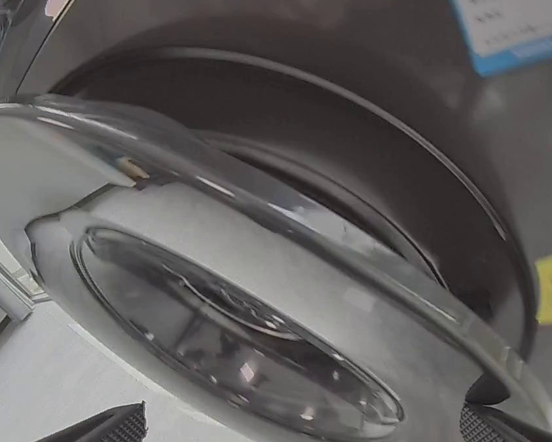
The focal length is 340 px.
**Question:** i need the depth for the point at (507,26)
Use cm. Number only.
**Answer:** 8.9

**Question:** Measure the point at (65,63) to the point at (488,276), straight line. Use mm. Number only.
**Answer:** 260

